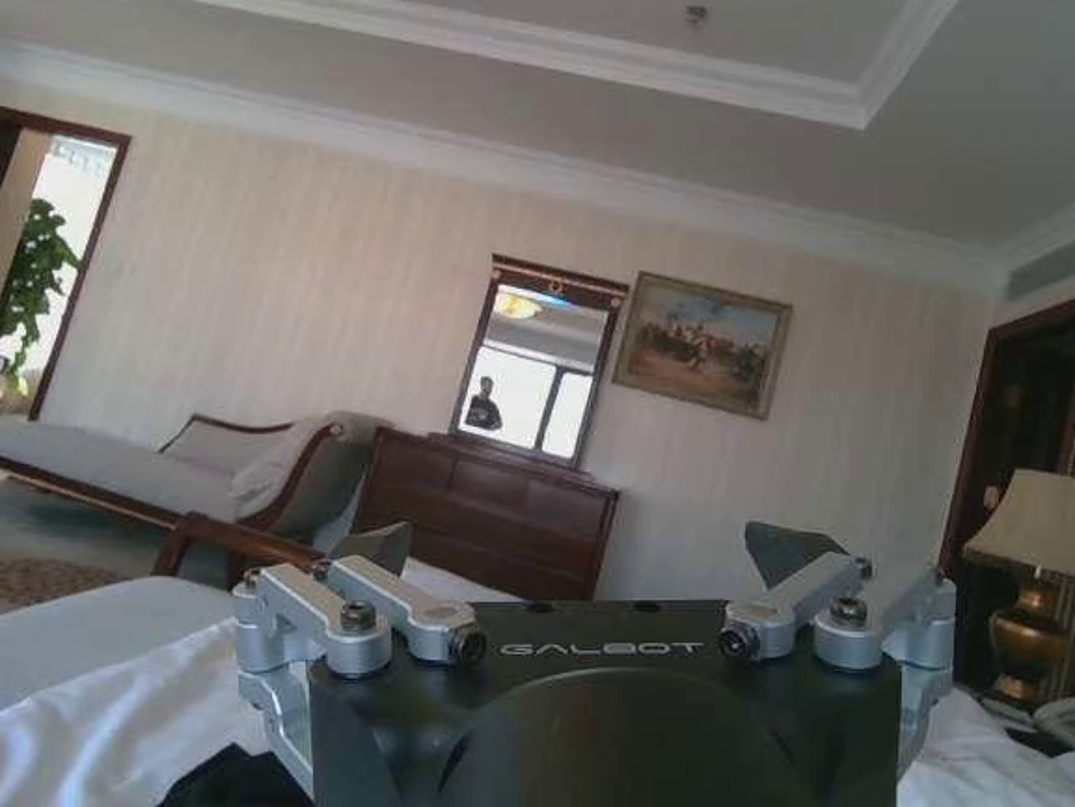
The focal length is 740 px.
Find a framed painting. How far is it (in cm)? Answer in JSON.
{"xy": [705, 345], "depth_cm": 377.5}
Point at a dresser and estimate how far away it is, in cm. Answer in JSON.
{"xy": [518, 526], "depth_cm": 331.3}
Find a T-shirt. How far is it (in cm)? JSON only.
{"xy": [485, 414], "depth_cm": 383.5}
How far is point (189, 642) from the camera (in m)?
1.04
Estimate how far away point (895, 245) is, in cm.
372.8
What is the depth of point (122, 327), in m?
4.16
